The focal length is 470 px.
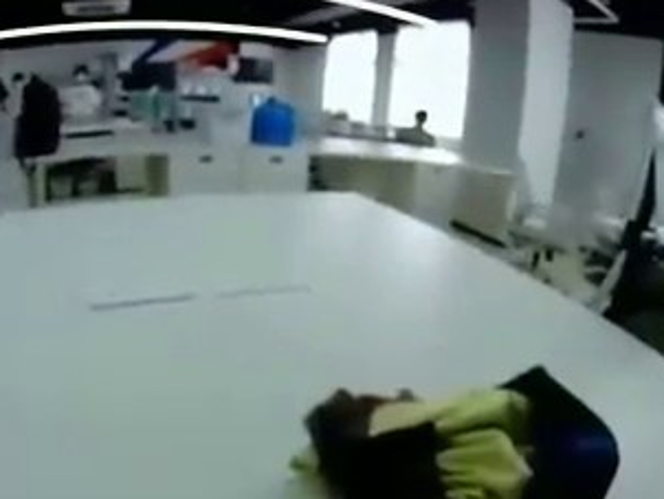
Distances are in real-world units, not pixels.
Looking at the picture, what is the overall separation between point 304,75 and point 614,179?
4370mm

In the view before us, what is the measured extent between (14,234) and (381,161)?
9.211ft

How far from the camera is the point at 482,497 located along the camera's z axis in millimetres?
238

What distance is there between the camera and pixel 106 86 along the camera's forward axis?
5357mm

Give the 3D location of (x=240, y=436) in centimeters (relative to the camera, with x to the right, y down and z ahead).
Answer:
(-6.7, 14.0, 32.7)

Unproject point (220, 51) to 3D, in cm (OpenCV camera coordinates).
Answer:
(-142.1, -282.8, 603.3)

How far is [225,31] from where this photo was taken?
612.1 cm

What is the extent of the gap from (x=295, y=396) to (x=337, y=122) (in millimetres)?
5069

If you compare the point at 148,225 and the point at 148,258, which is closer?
the point at 148,258

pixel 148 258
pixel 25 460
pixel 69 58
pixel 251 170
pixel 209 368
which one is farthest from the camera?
pixel 69 58

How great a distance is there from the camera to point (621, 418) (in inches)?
16.14

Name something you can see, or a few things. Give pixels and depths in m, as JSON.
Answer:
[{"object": "crumpled garment", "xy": [449, 482], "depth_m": 0.248}, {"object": "tabletop", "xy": [192, 295], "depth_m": 0.561}, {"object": "white bench", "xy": [40, 418], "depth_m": 0.304}]

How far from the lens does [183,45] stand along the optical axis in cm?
582.2

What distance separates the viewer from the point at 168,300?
0.543 m

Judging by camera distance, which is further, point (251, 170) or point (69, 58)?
point (69, 58)

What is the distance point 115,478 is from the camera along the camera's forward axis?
0.262m

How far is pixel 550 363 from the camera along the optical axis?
507 millimetres

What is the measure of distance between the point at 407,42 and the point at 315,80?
1.424 meters
